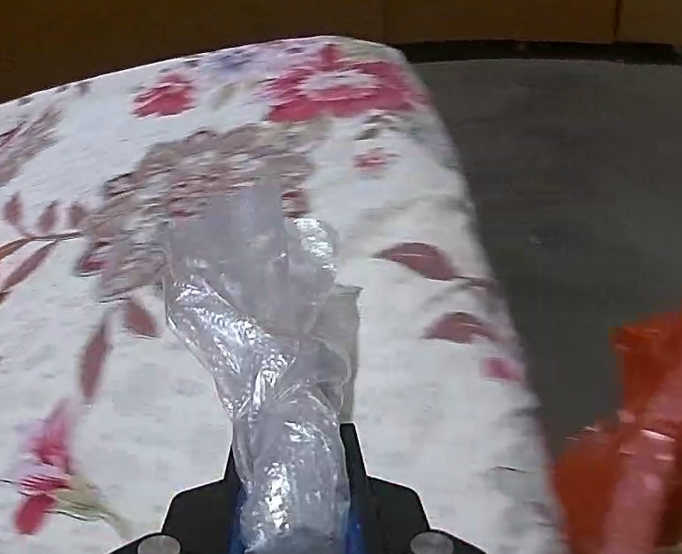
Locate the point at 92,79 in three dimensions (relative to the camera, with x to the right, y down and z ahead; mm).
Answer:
(-216, -179, 426)

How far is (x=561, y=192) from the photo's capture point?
1110 millimetres

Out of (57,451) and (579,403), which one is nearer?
(57,451)

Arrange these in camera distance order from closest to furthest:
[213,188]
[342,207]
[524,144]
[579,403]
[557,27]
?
[342,207] → [213,188] → [579,403] → [524,144] → [557,27]

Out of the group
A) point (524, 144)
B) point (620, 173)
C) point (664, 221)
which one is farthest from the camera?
point (524, 144)

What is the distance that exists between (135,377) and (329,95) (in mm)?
237

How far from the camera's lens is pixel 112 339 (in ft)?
0.686

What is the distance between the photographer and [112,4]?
4.548ft

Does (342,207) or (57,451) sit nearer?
(57,451)

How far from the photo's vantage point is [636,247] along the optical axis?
96.6 centimetres

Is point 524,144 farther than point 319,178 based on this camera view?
Yes

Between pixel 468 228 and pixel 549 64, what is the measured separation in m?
1.649

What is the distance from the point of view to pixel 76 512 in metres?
0.152

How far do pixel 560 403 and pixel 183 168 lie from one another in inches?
25.43

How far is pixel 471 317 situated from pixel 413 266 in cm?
3.4

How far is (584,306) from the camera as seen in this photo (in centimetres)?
87.3

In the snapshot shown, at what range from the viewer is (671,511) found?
141 millimetres

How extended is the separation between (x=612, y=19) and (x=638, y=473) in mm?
1858

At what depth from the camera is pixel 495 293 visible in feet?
0.735

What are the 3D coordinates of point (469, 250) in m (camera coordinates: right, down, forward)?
(0.057, -0.012, 0.236)

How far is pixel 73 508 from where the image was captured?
154 millimetres

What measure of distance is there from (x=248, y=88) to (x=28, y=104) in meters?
0.217

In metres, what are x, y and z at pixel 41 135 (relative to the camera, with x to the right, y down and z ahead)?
(-0.230, -0.114, 0.370)
